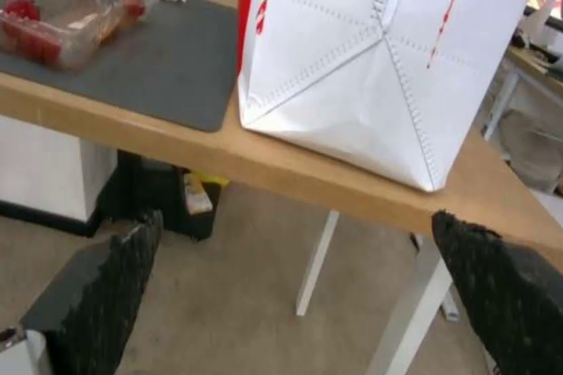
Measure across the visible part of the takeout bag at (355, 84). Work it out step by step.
Physical size ≈ 21.9 cm
Opposite edges: (237, 84), (488, 84)
Size in pixels = 488 - 237 = 251 px
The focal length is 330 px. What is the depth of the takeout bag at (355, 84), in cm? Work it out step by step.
Depth = focal length × physical size / size in pixels = 330 × 21.9 / 251 = 28.8 cm
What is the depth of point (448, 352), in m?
1.376
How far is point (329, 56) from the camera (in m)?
0.278
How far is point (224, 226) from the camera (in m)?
1.479
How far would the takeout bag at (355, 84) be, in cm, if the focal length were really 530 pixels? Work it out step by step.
Depth = focal length × physical size / size in pixels = 530 × 21.9 / 251 = 46.2 cm
